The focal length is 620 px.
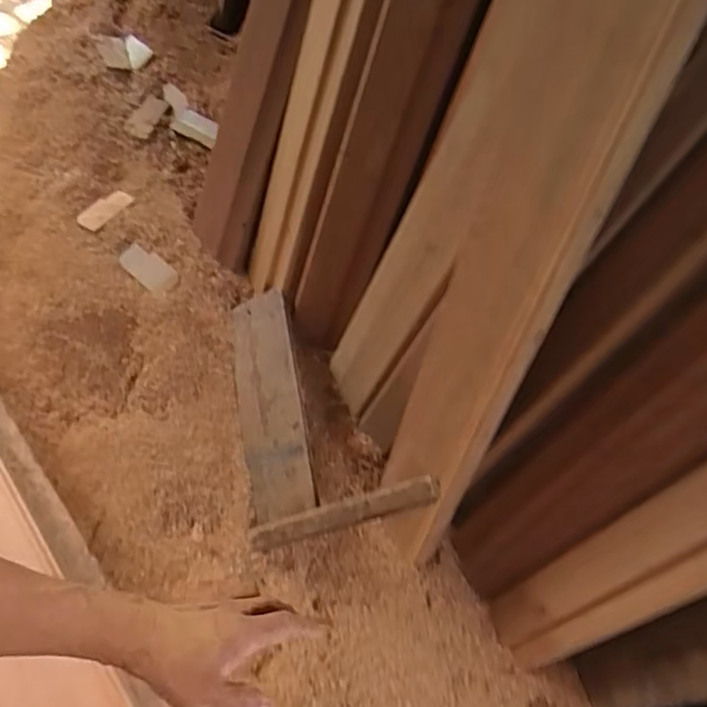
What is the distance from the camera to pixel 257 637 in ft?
1.669

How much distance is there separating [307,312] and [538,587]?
53.9 cm

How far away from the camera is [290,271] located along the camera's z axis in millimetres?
1035

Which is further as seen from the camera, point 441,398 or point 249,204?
point 249,204

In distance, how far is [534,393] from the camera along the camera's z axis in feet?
2.506

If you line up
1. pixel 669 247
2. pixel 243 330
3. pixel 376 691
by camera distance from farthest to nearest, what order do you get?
pixel 243 330, pixel 376 691, pixel 669 247

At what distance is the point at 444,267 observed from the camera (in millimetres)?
742

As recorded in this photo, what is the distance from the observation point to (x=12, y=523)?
2.157 feet

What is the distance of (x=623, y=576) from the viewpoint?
0.708 metres

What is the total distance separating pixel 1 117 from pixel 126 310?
1.597ft

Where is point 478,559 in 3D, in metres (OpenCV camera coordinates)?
(0.180, 0.296, 0.895)

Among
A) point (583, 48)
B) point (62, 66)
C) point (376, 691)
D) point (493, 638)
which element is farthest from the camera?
point (62, 66)

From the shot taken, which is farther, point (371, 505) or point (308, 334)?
point (308, 334)

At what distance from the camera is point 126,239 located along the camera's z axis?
1038 mm

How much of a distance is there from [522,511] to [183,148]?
0.871 m

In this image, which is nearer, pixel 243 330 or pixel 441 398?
pixel 441 398

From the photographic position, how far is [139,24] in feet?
4.060

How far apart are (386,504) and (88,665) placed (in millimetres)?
386

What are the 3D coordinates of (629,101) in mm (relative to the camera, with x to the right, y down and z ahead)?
(212, -193, 468)

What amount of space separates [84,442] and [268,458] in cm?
26.9

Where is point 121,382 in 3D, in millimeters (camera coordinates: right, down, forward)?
(-374, 46, 1005)

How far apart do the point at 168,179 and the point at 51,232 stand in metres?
0.227

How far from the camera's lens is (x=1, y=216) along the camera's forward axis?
102.5 cm
